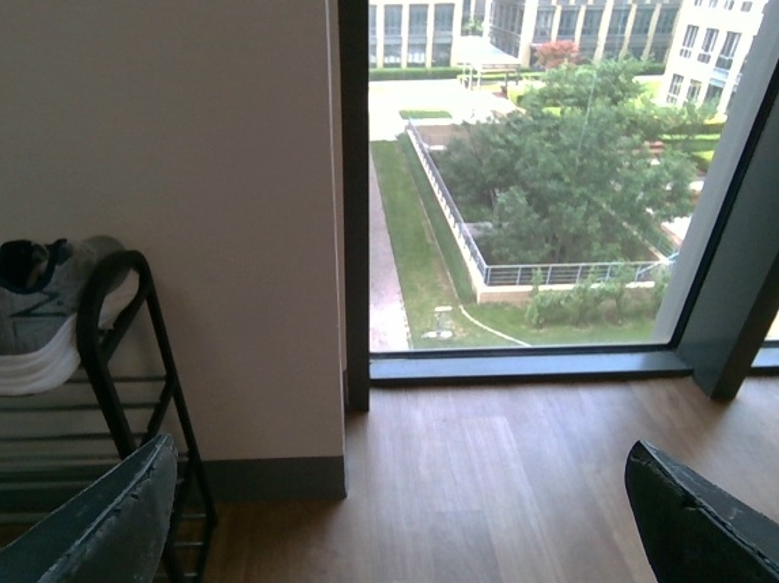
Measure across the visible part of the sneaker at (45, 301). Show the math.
True size: about 14.5 cm
Edges: (43, 246), (50, 387)
Apparent size = sqrt((50 - 43)^2 + (387 - 246)^2) = 141 px
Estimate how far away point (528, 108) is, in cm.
95.8
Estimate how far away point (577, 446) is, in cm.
111.3
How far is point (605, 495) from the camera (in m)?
1.008
